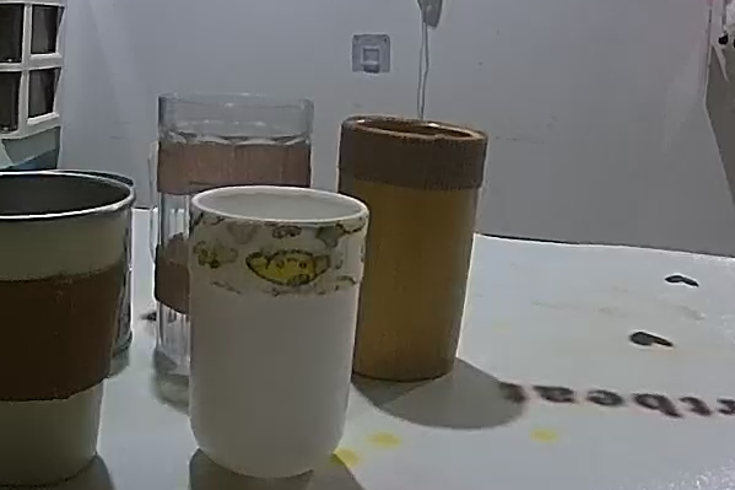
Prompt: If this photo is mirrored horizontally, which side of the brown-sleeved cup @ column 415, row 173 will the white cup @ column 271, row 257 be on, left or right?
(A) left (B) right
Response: (B)

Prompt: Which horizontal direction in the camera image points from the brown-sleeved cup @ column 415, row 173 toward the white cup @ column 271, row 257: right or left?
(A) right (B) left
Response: (B)

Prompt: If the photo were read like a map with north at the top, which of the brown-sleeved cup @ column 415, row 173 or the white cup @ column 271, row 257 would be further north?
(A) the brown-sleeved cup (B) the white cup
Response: (A)

